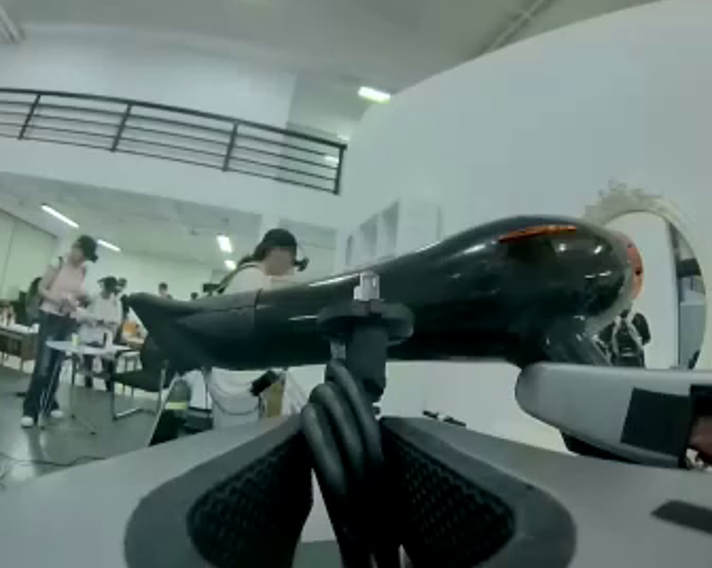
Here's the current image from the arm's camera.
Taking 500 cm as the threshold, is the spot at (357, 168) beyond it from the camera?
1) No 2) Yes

1)

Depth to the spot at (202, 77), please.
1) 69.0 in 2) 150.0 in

2)

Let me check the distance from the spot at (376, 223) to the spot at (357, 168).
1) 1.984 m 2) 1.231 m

1)

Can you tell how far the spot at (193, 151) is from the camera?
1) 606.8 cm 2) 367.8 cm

2)

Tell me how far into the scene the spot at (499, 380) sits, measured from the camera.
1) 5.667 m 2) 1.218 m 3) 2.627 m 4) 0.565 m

2)

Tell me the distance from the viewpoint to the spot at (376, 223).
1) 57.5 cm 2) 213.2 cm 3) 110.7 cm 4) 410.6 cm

2)

